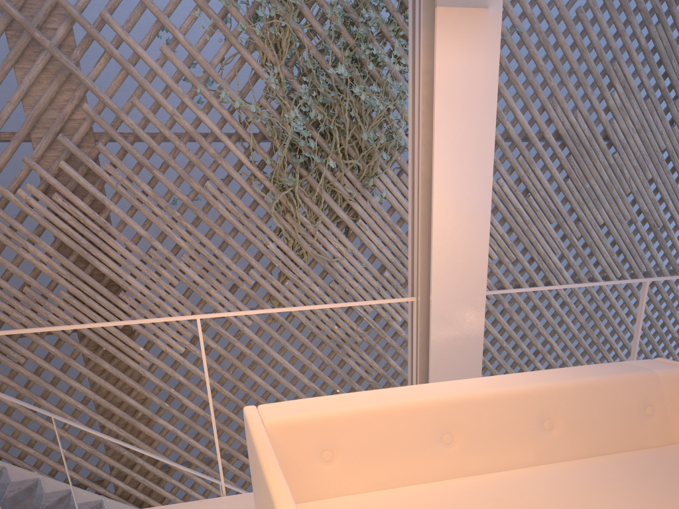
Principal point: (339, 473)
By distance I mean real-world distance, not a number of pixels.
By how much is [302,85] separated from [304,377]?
4.38ft

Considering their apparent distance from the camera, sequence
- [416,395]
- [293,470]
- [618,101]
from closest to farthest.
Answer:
[293,470] → [416,395] → [618,101]

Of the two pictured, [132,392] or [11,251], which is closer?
[132,392]

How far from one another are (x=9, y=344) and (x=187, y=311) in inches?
31.2

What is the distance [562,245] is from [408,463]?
281 cm

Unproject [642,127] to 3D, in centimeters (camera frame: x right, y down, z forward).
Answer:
(175, -199, 314)

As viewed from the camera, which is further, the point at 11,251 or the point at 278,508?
the point at 11,251

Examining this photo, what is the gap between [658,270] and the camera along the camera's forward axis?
12.1ft

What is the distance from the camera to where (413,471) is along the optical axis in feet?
3.45

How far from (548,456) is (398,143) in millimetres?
2236

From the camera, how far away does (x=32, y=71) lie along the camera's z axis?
216 centimetres

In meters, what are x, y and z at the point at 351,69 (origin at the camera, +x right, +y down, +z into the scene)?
(0.05, -1.85, 2.50)

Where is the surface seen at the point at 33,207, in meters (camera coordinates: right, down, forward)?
(-1.28, -1.11, 2.28)

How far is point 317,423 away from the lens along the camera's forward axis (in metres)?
1.01

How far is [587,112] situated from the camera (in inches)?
117

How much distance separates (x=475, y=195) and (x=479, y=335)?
33 centimetres

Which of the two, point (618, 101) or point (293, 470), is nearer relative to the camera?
point (293, 470)

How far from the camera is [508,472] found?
1.07m

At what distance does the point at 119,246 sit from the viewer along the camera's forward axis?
2.43 metres

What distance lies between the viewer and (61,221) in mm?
2326

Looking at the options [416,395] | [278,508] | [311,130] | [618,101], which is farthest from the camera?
[618,101]

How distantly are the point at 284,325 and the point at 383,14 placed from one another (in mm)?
2478

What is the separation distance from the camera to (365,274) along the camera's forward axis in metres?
2.87
